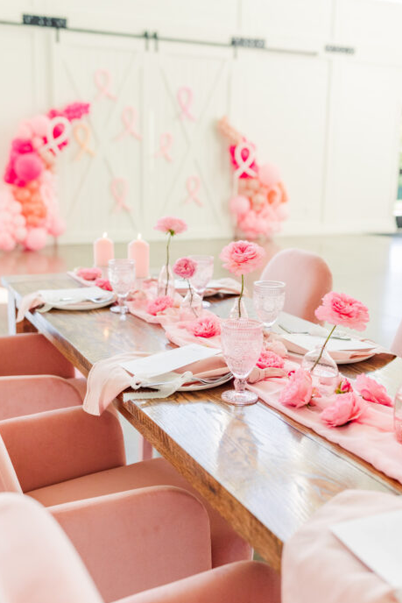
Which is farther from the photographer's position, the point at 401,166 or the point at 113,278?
the point at 401,166

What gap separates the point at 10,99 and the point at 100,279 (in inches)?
257

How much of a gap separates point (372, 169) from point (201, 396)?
10476 millimetres

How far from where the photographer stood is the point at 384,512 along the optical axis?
846 millimetres

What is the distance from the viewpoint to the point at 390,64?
35.3 feet

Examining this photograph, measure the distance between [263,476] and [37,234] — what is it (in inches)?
283

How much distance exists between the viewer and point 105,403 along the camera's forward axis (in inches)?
53.6

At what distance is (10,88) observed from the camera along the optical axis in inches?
322

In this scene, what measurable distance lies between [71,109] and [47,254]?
1.97 m

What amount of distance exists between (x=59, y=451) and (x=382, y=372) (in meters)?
0.83

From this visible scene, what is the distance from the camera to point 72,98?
8544 millimetres

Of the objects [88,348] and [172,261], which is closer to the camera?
[88,348]

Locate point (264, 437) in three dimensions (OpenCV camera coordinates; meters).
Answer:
(0.12, 0.25, 1.15)

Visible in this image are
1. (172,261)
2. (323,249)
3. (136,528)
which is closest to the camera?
(136,528)

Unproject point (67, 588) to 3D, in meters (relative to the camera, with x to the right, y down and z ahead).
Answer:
(-0.10, 0.22, 0.48)

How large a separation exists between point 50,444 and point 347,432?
750 millimetres

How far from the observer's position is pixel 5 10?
26.1ft

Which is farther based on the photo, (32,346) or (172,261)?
(172,261)

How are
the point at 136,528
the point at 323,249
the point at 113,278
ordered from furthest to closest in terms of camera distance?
the point at 323,249 > the point at 113,278 > the point at 136,528

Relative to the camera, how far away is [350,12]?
10221mm

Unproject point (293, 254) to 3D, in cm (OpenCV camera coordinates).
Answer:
(40, -20, 269)

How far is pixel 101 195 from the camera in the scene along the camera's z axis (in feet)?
29.3

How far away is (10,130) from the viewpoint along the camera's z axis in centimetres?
827
